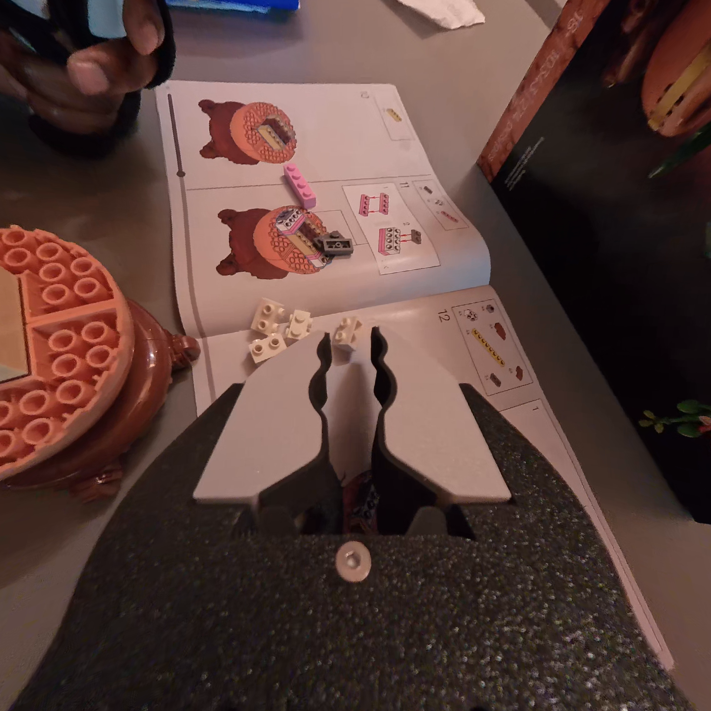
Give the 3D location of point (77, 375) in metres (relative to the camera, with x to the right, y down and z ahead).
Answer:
(-0.078, 0.006, 0.084)

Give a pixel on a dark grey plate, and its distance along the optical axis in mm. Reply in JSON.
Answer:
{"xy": [334, 245], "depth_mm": 165}

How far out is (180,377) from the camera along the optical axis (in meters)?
0.140

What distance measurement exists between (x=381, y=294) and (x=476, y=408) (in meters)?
0.101

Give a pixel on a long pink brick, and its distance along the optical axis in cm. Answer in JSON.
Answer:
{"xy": [300, 185], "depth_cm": 18.2}

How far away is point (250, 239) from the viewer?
0.548 feet

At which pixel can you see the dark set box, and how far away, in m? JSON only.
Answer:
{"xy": [596, 192], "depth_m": 0.159}

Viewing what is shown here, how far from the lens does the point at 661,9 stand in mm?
121

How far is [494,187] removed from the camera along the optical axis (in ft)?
0.721

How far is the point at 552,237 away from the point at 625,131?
0.056 m

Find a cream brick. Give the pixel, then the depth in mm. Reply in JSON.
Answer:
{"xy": [347, 334], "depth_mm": 152}

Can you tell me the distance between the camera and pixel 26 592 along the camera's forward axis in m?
0.106

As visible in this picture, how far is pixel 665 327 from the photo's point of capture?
0.474 ft

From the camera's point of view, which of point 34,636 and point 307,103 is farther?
point 307,103

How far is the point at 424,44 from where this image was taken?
0.277 meters

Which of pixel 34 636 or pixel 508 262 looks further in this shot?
pixel 508 262

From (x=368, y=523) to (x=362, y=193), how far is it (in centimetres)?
19.3

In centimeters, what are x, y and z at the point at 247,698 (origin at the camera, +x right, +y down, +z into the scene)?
(-1.3, 4.2, 3.7)

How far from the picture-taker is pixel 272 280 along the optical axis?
0.155 metres

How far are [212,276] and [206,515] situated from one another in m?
0.125

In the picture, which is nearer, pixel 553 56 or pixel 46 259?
pixel 46 259

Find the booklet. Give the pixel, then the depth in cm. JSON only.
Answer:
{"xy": [346, 127], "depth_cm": 21.9}
